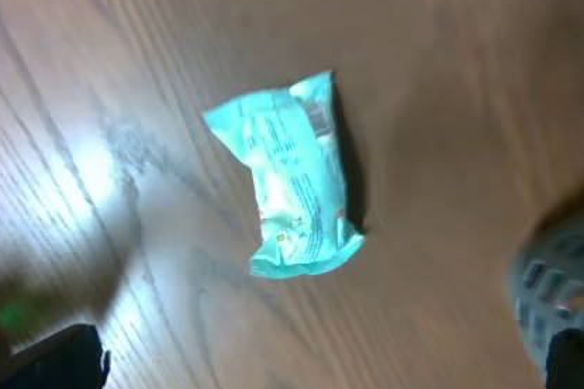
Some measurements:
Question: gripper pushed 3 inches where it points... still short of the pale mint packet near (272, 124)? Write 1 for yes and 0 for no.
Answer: 1

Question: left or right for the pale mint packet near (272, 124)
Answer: Hmm, left.

